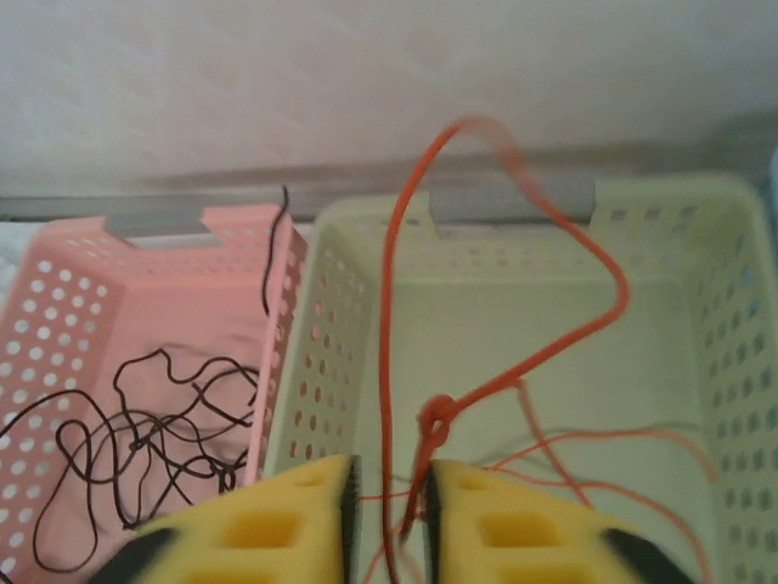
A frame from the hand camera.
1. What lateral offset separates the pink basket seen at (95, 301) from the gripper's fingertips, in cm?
Left: 23.2 centimeters
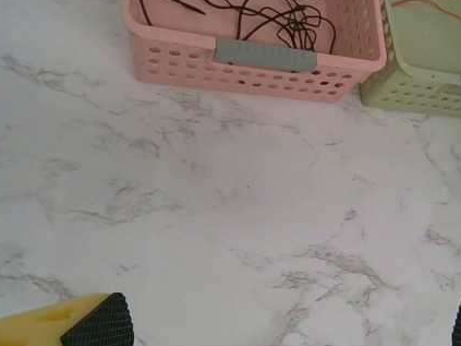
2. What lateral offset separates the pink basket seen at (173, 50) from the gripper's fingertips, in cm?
Left: 9.4 centimeters
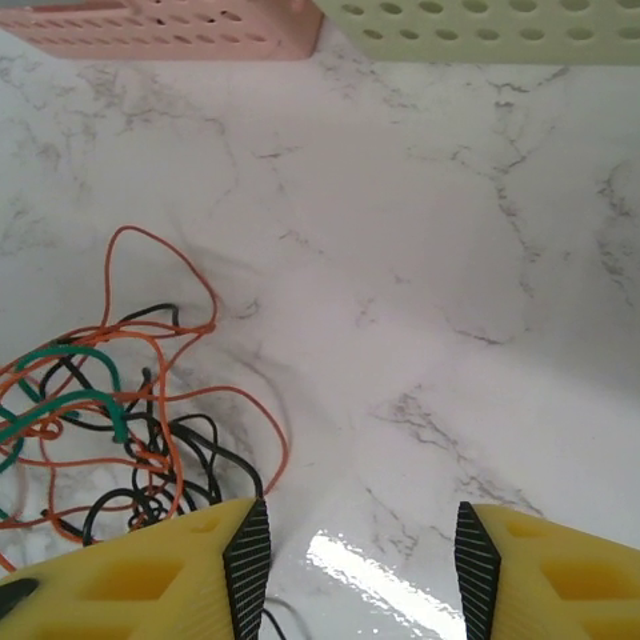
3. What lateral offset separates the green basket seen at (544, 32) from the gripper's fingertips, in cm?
Right: 5.6 centimeters
